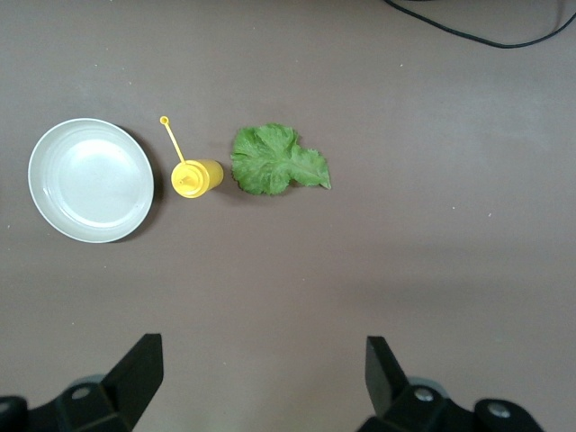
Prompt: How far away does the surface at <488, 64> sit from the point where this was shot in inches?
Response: 21.8 in

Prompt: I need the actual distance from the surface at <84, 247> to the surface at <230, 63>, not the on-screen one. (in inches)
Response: 15.5 in

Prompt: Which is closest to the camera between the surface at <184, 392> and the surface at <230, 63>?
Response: The surface at <230, 63>

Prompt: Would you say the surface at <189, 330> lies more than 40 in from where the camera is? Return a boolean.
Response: False

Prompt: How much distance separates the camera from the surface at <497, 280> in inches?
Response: 24.0 in

